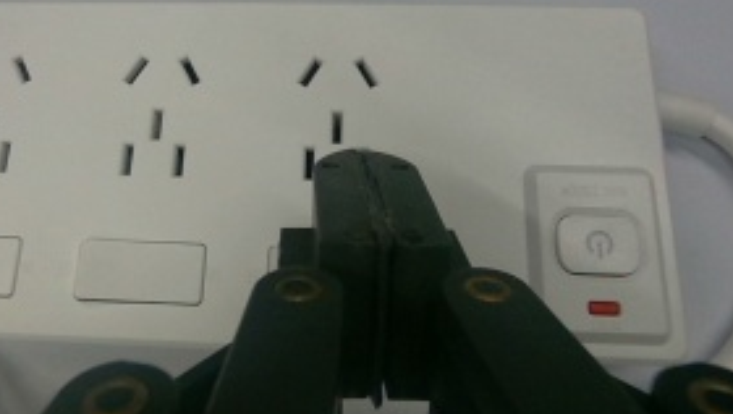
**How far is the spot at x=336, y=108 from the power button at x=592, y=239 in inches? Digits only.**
2.6

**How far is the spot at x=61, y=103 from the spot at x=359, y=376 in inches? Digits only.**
4.1

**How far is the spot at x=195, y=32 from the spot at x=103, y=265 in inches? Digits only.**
2.4

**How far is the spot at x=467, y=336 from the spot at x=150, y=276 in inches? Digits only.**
3.4

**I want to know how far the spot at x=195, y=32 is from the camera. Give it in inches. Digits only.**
5.5

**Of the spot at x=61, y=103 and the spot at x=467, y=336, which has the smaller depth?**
spot at x=467, y=336

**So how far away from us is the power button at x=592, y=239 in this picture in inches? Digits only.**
5.2

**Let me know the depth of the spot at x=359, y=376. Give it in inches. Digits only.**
3.2

